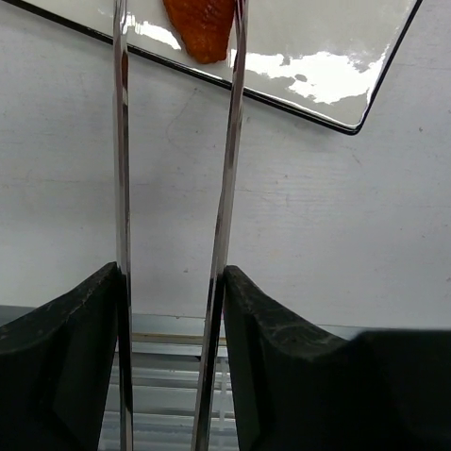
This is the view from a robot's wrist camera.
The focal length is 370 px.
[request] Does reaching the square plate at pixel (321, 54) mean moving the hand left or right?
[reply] right
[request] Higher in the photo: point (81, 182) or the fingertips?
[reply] point (81, 182)
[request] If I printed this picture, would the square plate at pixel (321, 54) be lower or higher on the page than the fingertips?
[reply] higher
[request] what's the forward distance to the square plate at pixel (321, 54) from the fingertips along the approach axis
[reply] 100 millimeters
